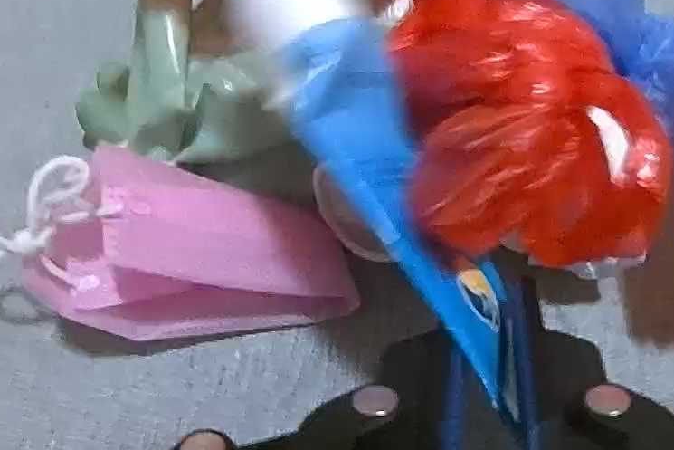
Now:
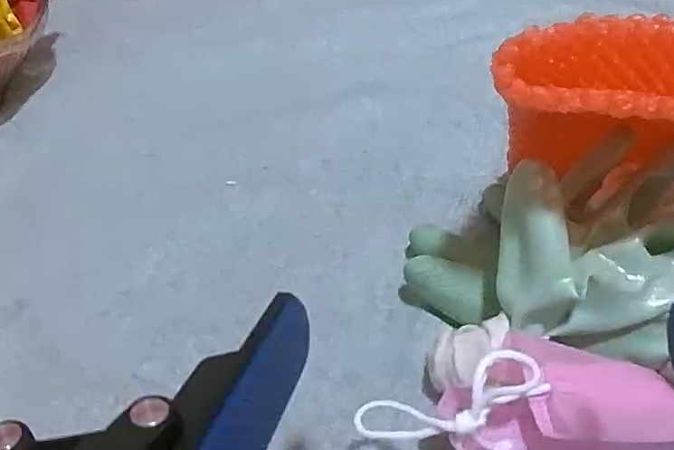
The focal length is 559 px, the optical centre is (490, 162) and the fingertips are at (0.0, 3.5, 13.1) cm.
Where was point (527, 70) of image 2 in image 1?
out of view
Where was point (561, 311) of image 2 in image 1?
[178, 130]
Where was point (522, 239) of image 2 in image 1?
[143, 48]
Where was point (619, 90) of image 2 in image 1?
out of view
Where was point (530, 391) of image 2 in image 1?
[100, 209]
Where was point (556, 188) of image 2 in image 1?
out of view
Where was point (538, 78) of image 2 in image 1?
out of view
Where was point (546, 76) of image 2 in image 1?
out of view
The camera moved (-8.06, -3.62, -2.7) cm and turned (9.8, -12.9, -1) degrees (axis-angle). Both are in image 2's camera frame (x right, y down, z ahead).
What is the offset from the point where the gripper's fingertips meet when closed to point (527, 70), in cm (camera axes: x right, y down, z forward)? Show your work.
In image 1: out of view, so can't triangulate
Depth ≈ 16.5 cm
Right of the camera = (x - centre x) × depth / focal length = (527 - 490) × 16.5 / 559 = 1.1 cm
Down from the camera = (y - centre y) × depth / focal length = (70 - 162) × 16.5 / 559 = -2.7 cm
From the fingertips = (right, down, depth) - fingertips = (1.1, -2.7, 16.5) - (0.0, 3.5, 13.1) = (1.1, -6.2, 3.4) cm
Would closing now pinch that exact spot? no
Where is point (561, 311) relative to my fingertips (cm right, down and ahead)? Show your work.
In image 1: (178, 130)
Lens distortion: too large to triangulate
Depth ≈ 18.4 cm
Right of the camera ≈ 2.4 cm
Down from the camera ≈ 5.1 cm
From the fingertips = (right, down, depth) - fingertips = (2.4, 5.1, 18.4) - (0.0, 3.5, 13.1) = (2.4, 1.6, 5.3) cm
Would closing now pinch that exact spot? no
